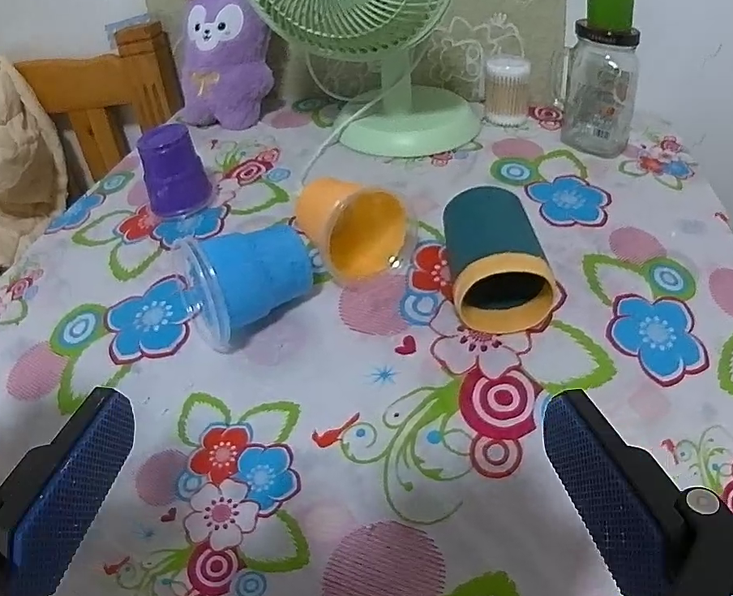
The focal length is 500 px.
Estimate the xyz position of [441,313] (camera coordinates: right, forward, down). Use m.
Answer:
(0.052, 0.345, 0.011)

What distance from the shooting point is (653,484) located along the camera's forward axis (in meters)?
0.07

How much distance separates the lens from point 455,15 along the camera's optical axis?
1.820 ft

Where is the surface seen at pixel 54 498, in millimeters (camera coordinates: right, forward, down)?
(-54, 71, 37)

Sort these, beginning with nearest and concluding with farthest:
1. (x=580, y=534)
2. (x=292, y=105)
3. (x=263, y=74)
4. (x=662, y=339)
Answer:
(x=580, y=534) → (x=662, y=339) → (x=263, y=74) → (x=292, y=105)

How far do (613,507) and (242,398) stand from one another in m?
0.26

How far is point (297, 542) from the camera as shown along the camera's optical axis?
235 millimetres

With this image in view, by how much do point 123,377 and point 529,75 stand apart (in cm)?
52.1

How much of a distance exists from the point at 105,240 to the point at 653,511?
496 millimetres

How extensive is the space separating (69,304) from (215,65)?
35.9 centimetres

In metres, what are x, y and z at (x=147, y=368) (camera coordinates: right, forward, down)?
(-0.153, 0.325, 0.052)

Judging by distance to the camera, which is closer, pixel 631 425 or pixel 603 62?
pixel 631 425

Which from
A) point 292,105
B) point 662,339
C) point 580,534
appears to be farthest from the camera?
point 292,105

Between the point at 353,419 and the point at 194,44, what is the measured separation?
523 mm

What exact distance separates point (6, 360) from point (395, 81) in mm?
486

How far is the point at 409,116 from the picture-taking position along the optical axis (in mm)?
543

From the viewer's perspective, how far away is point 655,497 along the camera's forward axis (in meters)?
0.07

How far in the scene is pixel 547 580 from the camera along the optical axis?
0.678 ft

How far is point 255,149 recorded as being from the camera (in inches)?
22.24

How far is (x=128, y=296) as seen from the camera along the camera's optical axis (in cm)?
38.4

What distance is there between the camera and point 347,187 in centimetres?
35.2

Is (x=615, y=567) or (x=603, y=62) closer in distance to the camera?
(x=615, y=567)

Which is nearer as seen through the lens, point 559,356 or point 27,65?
point 559,356
